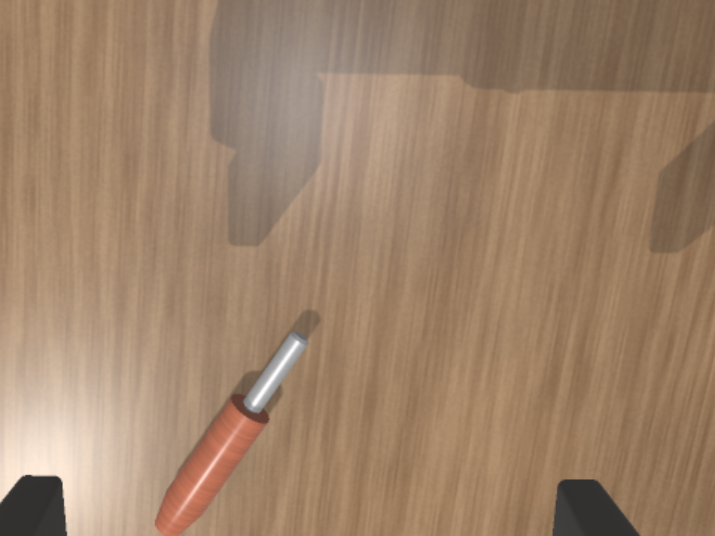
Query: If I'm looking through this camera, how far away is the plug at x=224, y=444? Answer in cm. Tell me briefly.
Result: I'd estimate 15.9 cm.
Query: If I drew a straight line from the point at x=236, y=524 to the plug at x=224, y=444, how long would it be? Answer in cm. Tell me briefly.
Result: 2.5 cm or so.
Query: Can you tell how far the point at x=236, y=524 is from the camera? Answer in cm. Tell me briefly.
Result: Depth: 17.3 cm.
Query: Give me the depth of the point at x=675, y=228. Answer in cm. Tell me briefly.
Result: 16.0 cm or so.
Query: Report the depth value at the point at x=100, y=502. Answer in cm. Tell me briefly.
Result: Estimated at 17.1 cm.
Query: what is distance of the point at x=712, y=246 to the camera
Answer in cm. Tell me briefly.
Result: It's roughly 16.1 cm from the lens.
